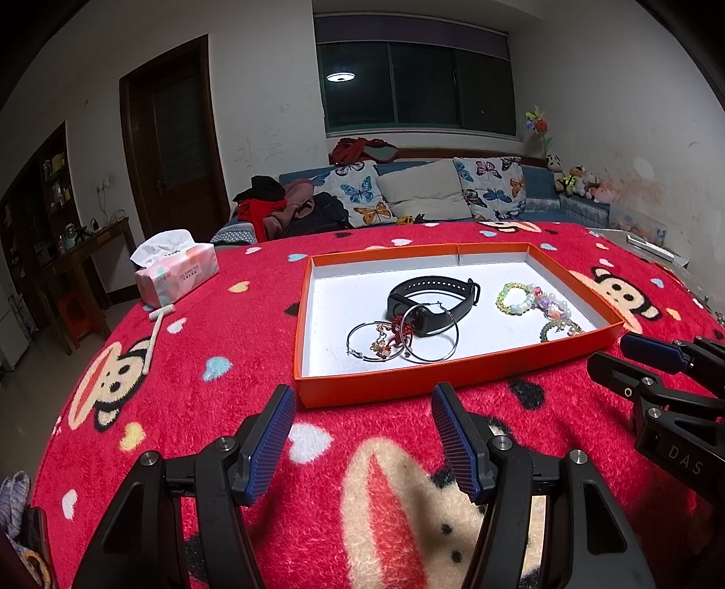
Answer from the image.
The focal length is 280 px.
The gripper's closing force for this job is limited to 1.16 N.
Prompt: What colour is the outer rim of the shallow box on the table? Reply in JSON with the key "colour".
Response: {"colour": "orange"}

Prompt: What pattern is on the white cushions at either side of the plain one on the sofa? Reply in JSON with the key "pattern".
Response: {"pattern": "butterflies"}

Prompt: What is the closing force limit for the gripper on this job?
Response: The gripper's closing force is limited to 1.16 N.

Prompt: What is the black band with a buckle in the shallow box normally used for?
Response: Wearing on the wrist

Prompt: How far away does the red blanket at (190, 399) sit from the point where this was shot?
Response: approx. 0.195 m

